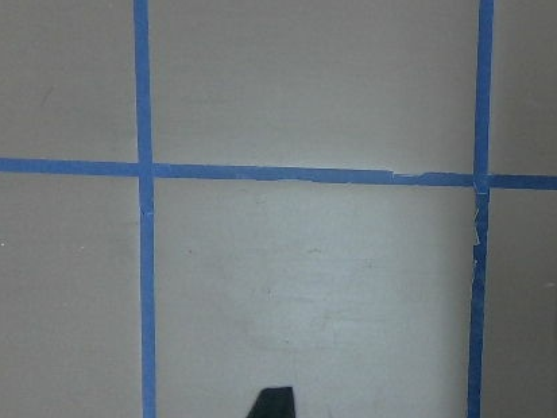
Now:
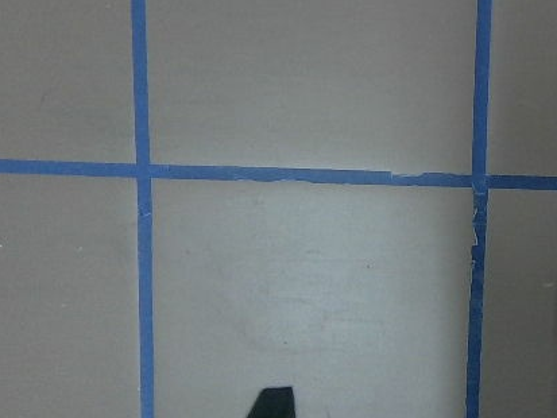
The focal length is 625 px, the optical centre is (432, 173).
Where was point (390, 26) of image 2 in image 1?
[392, 25]
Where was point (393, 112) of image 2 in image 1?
[395, 112]
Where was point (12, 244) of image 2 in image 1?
[14, 243]
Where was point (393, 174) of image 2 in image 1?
[395, 174]
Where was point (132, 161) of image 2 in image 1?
[134, 160]
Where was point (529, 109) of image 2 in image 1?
[531, 109]
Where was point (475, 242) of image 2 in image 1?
[476, 241]
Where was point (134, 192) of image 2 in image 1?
[136, 191]
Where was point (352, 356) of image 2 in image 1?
[354, 356]
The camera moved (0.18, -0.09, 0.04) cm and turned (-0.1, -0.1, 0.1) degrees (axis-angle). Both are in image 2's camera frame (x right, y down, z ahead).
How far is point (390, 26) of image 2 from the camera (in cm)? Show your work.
In image 1: (392, 25)
Lens distortion: small
Without the rotation = (392, 25) rotated by (0.1, 0.1, -0.1) degrees = (393, 24)
Parallax in x = 393 − 390 = 3 px, too small to triangulate
Depth by eye ≈ 43.2 cm
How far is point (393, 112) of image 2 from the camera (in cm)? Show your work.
In image 1: (395, 112)
Lens distortion: small
Without the rotation = (395, 112) rotated by (0.1, 0.1, -0.1) degrees = (396, 111)
Parallax in x = 396 − 393 = 3 px, too small to triangulate
Depth by eye ≈ 43.9 cm
